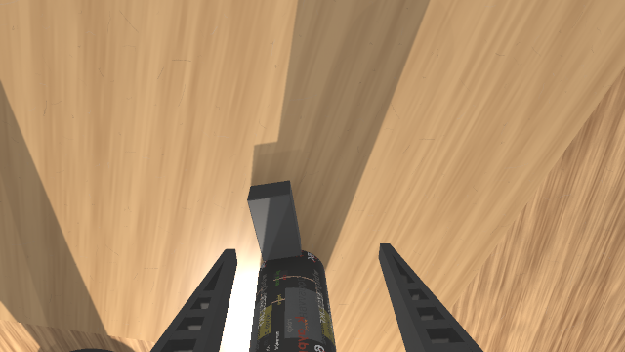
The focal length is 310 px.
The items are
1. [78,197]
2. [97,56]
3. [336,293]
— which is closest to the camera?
[97,56]

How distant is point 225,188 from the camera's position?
21.5 cm

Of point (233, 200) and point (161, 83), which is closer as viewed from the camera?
point (161, 83)

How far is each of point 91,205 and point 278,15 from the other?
178 mm

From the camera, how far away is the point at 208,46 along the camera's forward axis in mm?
175

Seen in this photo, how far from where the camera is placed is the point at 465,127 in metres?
0.207

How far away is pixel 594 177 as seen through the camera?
0.766 feet

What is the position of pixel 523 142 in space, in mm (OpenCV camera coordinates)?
(146, -23, 215)

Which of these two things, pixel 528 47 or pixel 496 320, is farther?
pixel 496 320

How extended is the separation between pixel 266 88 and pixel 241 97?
0.016 m

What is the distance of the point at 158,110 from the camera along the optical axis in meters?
0.189

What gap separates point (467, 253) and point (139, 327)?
11.22 inches

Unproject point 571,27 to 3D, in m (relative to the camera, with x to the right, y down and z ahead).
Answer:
(0.153, -0.087, 0.184)

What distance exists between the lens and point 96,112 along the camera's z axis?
0.613 feet

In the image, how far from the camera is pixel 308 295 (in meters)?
0.199

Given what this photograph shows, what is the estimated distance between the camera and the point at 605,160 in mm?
228

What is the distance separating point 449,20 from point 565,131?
117mm
